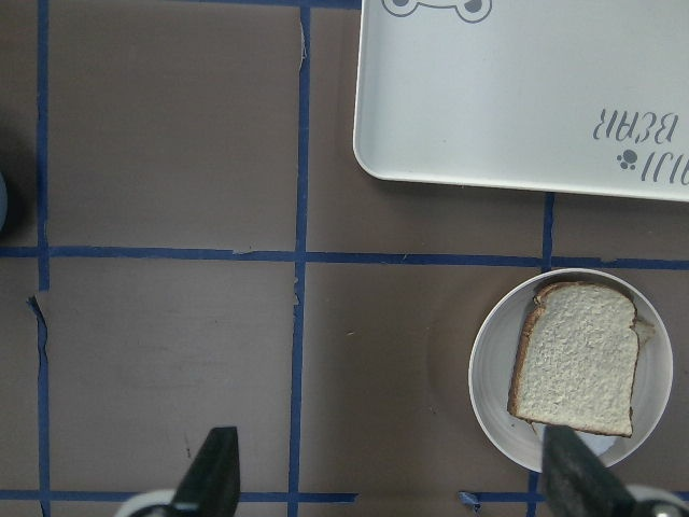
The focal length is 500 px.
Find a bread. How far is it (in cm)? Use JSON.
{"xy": [577, 352], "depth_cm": 45.7}
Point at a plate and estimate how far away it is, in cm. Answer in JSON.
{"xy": [493, 352], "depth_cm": 46.2}
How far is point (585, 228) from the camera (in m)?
0.468
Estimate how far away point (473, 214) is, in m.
0.460
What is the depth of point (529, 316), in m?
0.456
